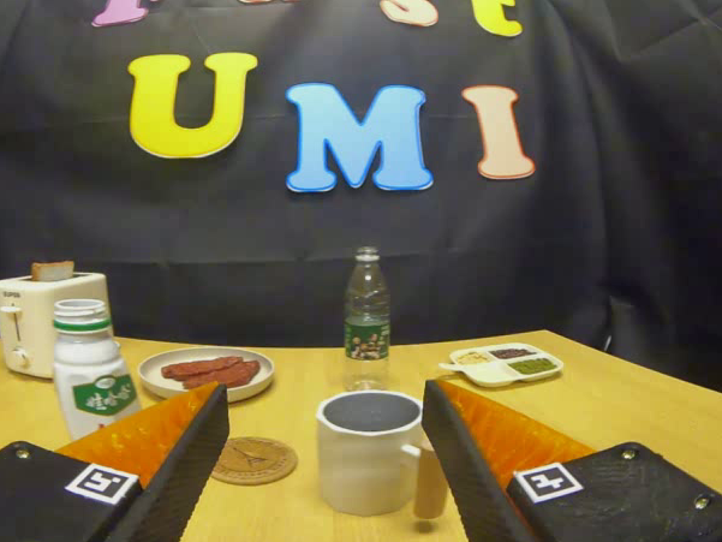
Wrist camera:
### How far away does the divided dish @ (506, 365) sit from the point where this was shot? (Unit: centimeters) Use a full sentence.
The distance between the lens and the divided dish @ (506, 365) is 54.8 centimeters.

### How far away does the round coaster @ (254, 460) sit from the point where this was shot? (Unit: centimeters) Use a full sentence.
The distance between the lens and the round coaster @ (254, 460) is 29.2 centimeters.

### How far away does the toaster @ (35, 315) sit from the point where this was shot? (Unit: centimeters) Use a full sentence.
The distance between the lens and the toaster @ (35, 315) is 38.5 centimeters.

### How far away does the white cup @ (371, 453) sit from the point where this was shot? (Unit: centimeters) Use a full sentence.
The distance between the lens and the white cup @ (371, 453) is 21.7 centimeters.

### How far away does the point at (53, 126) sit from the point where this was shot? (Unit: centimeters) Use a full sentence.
The distance between the lens and the point at (53, 126) is 69.0 centimeters.

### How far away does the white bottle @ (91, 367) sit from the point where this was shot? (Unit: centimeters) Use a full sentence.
The distance between the lens and the white bottle @ (91, 367) is 20.1 centimeters.

